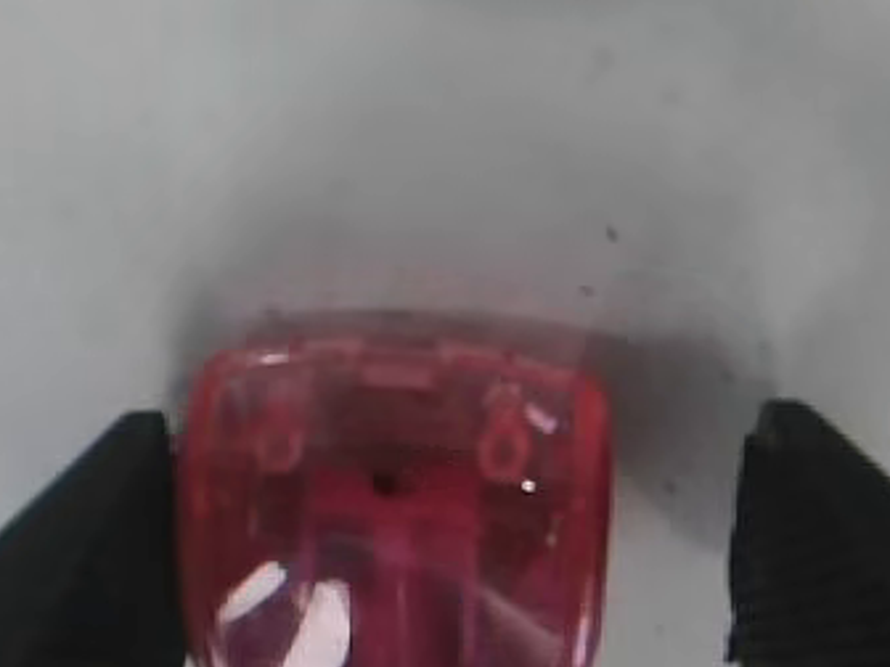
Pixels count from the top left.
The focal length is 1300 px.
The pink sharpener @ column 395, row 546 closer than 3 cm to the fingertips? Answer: yes
